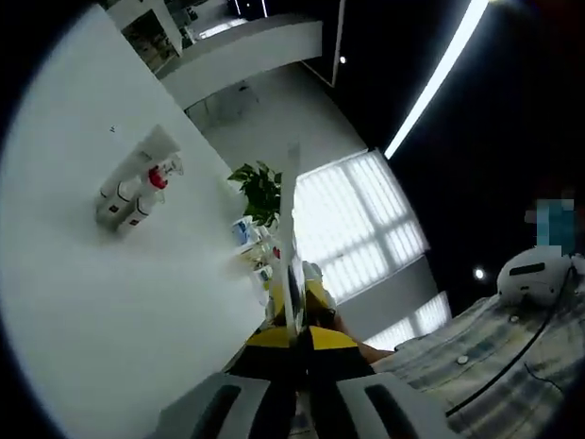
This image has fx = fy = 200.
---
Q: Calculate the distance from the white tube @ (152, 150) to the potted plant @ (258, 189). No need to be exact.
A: roughly 0.8 m
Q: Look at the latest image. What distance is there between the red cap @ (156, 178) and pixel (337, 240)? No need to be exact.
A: roughly 2.4 m
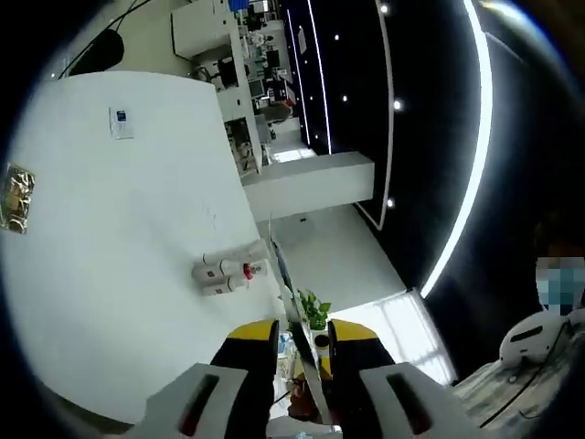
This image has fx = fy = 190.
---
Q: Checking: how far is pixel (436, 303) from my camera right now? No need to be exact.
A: roughly 2.2 m
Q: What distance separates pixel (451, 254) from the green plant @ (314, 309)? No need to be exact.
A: roughly 1.6 m
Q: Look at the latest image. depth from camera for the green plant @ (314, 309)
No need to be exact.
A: roughly 1.1 m
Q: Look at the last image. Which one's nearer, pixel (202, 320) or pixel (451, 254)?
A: pixel (202, 320)
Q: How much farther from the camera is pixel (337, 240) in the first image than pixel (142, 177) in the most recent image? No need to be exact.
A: 2.2 m
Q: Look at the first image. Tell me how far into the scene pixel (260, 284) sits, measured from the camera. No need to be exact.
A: roughly 1.0 m
